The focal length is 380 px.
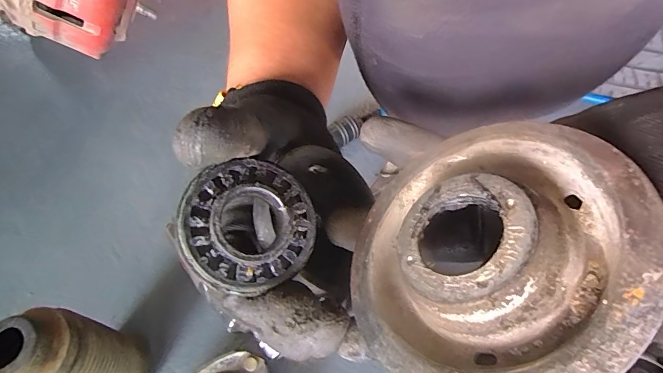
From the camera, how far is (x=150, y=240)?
20.59 inches

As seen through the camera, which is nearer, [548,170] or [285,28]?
[548,170]

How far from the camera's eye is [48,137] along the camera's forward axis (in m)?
0.614

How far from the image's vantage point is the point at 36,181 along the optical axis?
1.867 feet

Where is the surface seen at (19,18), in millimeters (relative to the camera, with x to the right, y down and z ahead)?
(-318, -171, 390)

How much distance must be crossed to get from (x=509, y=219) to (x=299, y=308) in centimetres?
7.2

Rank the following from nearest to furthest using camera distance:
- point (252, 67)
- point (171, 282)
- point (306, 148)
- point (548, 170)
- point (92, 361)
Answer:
point (548, 170) → point (306, 148) → point (252, 67) → point (92, 361) → point (171, 282)

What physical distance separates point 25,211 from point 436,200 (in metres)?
0.623

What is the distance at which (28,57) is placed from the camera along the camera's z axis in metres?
0.704

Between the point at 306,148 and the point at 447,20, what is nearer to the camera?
the point at 447,20

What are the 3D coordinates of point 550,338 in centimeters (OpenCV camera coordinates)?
(6.5, 4.5, 11.4)

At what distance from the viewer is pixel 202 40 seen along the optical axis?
745 millimetres

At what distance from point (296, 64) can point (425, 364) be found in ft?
0.657

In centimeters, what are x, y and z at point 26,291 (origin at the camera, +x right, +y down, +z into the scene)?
(-39.0, 13.5, 47.9)

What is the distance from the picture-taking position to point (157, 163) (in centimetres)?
61.1

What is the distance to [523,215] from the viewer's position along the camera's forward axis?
11.6 centimetres

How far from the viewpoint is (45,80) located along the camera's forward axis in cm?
67.3

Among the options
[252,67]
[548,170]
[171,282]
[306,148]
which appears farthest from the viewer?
[171,282]

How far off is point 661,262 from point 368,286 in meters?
0.091

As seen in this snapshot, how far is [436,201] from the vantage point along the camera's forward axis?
0.458 ft

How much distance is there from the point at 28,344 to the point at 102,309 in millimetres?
183

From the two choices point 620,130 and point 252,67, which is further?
point 252,67

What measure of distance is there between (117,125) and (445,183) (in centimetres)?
65.4
